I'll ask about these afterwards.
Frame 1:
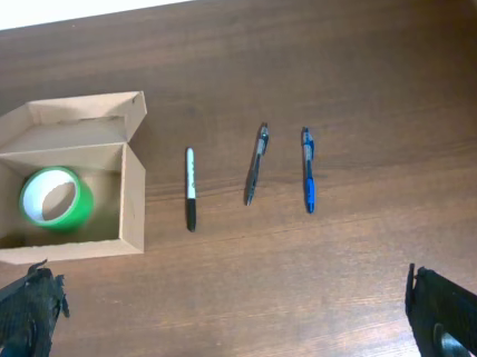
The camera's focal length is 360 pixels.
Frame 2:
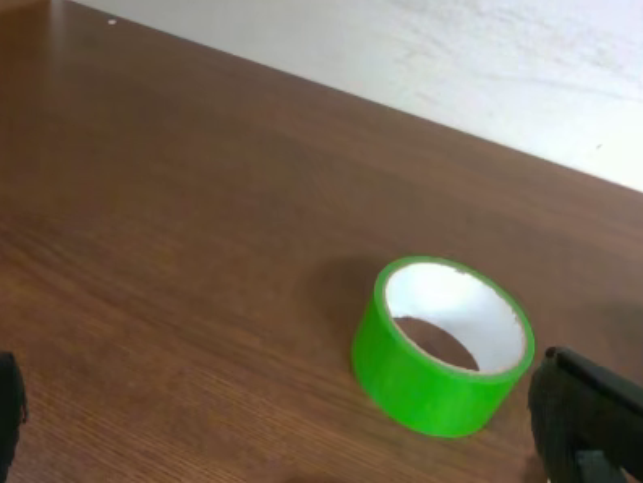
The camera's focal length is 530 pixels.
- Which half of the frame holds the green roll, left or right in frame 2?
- right
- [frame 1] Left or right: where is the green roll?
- left
